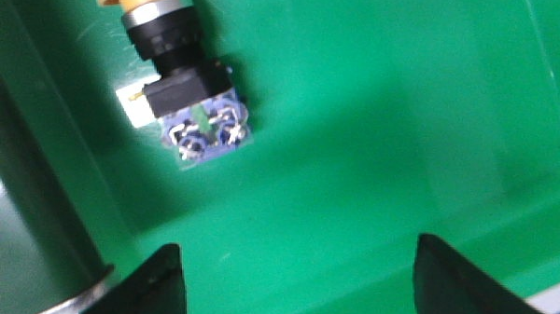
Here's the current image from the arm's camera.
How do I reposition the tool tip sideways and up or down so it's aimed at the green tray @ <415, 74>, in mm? right by 55 mm / up by 26 mm
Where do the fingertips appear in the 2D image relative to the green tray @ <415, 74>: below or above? below
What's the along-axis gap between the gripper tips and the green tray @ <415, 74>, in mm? 126 mm
